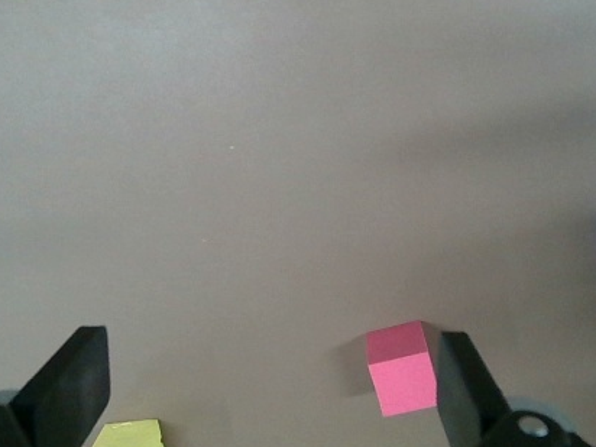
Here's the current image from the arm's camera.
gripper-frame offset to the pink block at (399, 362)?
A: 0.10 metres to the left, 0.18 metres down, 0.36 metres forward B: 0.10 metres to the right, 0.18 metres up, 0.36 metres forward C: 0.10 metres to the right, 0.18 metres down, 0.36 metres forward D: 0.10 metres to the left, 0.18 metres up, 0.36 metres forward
C: 0.10 metres to the right, 0.18 metres down, 0.36 metres forward
